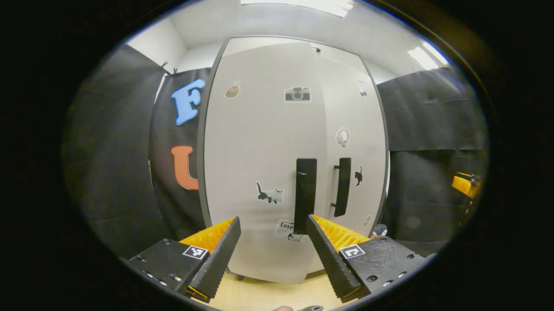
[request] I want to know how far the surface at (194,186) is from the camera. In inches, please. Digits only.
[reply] 28.8
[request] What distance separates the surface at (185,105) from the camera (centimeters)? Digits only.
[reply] 72.1
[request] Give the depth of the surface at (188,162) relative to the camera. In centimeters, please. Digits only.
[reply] 72.8
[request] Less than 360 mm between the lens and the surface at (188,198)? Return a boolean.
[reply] false
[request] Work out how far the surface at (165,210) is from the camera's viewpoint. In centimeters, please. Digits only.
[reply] 64.1
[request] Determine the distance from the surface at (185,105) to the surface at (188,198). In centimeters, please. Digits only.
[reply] 69.3
